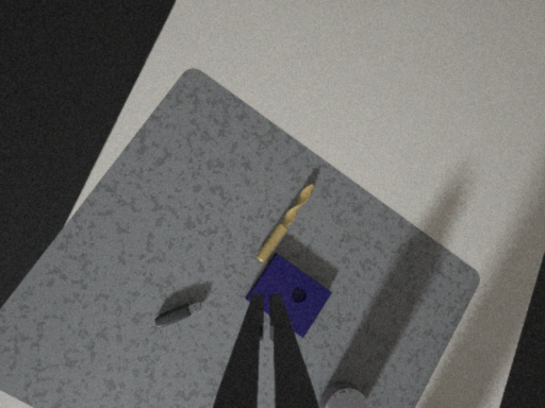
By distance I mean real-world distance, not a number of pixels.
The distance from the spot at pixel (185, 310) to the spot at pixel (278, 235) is 117 mm.
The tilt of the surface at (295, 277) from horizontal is 0 deg.
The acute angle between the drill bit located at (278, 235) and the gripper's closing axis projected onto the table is 55 deg.
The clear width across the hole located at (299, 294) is 17 mm.
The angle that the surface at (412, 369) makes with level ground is 0 deg.
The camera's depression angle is 79 deg.
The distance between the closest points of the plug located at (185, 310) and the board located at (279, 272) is 44 mm.
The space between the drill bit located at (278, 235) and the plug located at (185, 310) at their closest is 71 mm.
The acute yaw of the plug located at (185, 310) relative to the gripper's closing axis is 20 deg.
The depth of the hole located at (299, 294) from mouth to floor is 6 mm.
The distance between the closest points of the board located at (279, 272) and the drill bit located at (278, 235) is 5 mm.
